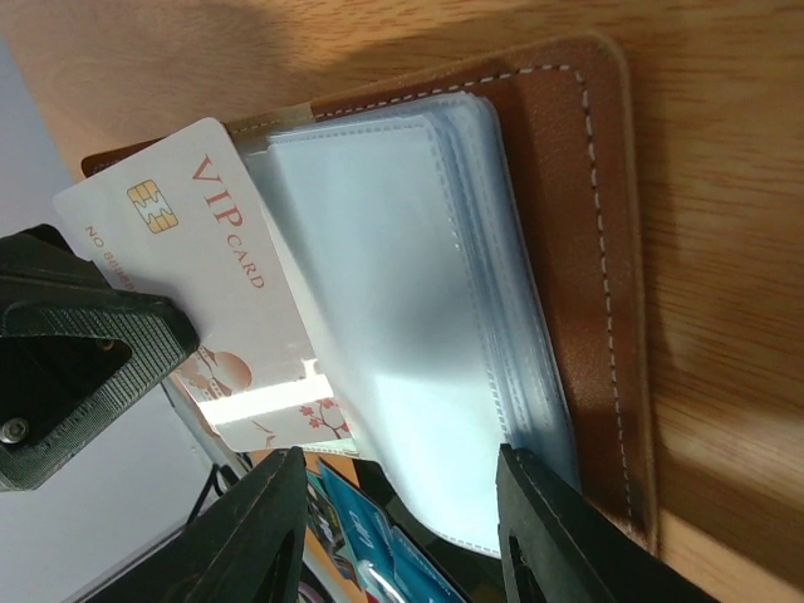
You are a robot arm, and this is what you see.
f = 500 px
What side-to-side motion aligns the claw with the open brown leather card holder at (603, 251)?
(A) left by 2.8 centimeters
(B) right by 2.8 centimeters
B

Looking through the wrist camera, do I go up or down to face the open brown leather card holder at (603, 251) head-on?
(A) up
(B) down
A

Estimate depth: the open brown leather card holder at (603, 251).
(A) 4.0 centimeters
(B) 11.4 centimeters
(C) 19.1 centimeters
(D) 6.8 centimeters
D

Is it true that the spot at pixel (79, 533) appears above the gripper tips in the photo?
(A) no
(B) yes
A

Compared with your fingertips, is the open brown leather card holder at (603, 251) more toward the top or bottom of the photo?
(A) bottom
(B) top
B

